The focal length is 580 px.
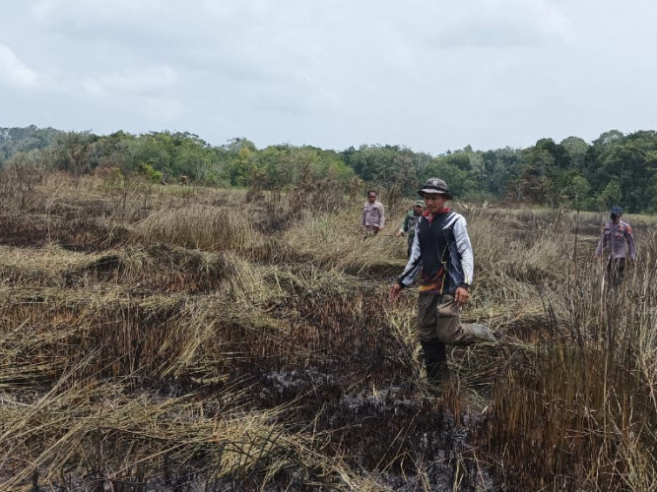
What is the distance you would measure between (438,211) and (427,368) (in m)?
1.19

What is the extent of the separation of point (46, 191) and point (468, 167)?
56.6 m

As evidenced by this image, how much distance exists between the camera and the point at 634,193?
3179 cm

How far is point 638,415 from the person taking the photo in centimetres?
288

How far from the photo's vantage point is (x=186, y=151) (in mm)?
38678

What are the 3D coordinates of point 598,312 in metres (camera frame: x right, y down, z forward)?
(1.49, 0.37, 3.21)

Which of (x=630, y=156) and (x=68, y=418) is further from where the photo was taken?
(x=630, y=156)

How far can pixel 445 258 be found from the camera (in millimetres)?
4241

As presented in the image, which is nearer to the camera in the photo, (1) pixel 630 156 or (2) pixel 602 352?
(2) pixel 602 352

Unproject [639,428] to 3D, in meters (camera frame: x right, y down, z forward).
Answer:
(1.52, 0.89, 2.84)

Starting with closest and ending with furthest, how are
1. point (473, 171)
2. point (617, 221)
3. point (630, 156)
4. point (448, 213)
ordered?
point (448, 213)
point (617, 221)
point (630, 156)
point (473, 171)

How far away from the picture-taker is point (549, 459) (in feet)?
9.50

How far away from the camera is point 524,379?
3572 millimetres

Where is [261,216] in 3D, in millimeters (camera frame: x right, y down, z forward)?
(-1633, -708, 14136)

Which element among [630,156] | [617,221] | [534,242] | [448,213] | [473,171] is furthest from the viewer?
[473,171]

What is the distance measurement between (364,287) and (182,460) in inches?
193

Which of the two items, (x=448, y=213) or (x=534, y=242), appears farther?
(x=534, y=242)

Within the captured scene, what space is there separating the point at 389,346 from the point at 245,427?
2100mm

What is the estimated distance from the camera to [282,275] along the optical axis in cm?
734

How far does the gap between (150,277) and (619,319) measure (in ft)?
17.9

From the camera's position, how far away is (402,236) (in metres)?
10.1

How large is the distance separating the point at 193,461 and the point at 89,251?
6.31 meters

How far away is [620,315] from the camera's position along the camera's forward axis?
121 inches
